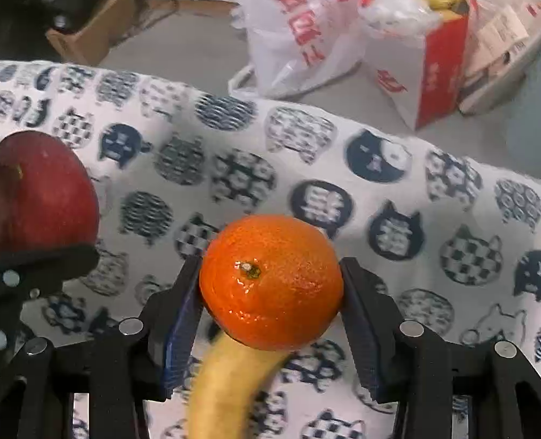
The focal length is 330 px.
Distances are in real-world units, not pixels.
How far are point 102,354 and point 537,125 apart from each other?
2.291 ft

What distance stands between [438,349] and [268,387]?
0.141 metres

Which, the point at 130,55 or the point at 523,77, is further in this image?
the point at 130,55

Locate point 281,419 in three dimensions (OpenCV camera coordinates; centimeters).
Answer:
(0.7, 12.4, 17.8)

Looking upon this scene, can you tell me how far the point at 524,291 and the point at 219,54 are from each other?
2.484 feet

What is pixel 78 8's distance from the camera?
62.1 centimetres

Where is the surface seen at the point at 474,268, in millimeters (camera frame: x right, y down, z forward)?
(121, 32, 170)

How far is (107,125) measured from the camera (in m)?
0.228

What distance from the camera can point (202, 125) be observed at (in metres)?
0.208

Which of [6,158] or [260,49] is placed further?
[260,49]

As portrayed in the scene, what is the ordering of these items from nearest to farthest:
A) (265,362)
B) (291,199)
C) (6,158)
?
(6,158) → (265,362) → (291,199)

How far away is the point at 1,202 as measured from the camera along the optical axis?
4.30 inches

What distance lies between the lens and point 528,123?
479mm

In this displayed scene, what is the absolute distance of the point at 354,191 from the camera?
0.637ft

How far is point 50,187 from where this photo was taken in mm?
118

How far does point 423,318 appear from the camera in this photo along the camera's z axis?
0.595ft

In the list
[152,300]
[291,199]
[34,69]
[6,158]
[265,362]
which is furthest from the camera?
[34,69]

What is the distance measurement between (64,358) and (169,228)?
0.485ft

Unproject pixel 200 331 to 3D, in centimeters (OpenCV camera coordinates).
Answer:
(-4.4, 7.2, 19.9)

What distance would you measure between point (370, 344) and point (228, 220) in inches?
5.52

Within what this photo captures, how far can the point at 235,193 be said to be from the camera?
203mm

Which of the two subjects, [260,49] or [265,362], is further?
[260,49]

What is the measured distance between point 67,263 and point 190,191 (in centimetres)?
10.4
